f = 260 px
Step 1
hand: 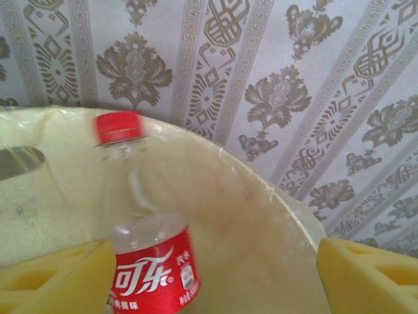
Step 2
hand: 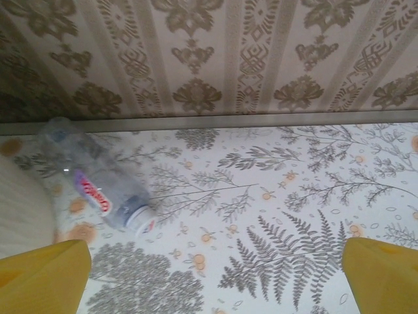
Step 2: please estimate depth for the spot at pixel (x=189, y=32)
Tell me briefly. Its depth is about 10.6 inches.
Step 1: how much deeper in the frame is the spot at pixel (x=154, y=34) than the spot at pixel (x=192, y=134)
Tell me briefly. About 1.2 inches.
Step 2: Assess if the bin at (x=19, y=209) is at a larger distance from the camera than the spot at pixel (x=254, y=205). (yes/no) no
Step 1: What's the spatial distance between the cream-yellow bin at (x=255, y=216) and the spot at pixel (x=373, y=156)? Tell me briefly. I get 9.1 inches.
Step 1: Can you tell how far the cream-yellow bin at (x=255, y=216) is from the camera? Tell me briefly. Maybe 6.7 inches.
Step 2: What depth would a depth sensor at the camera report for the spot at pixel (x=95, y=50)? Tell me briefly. The spot at pixel (x=95, y=50) sits about 11.3 inches away.
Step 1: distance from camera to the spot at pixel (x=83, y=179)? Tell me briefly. Maybe 8.3 inches.
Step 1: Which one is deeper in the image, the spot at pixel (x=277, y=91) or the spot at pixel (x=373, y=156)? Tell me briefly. The spot at pixel (x=373, y=156), by depth.
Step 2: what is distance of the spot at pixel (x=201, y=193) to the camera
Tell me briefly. Approximately 12.5 inches.
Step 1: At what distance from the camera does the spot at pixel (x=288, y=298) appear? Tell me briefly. I'd estimate 5.7 inches.
